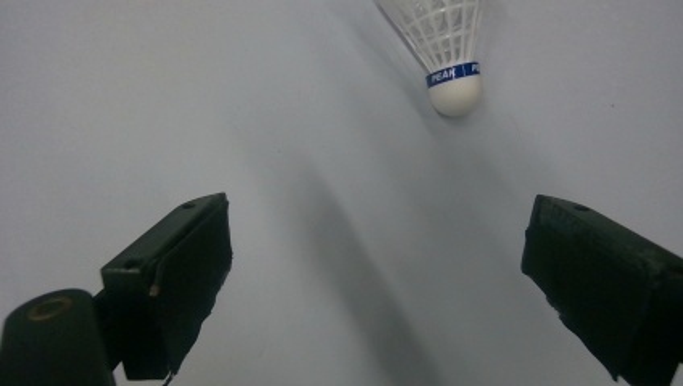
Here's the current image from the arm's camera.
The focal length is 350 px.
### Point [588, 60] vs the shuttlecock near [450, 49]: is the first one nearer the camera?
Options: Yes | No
No

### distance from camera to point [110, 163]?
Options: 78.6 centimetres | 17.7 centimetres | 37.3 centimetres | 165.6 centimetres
17.7 centimetres

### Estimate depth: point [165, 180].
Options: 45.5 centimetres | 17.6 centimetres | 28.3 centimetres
17.6 centimetres

